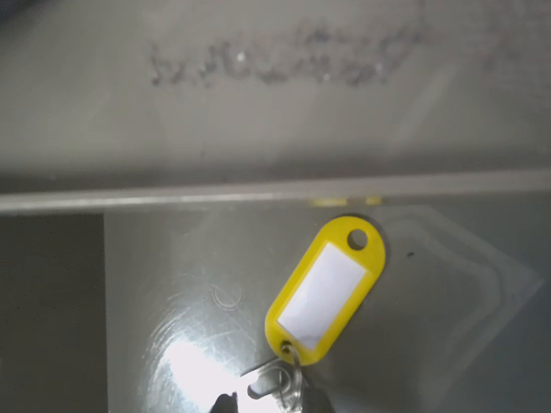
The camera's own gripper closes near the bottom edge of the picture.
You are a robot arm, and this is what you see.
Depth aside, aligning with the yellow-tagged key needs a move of 29 millimeters to the right and 22 millimeters up.
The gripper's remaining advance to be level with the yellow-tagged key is 26 millimeters.
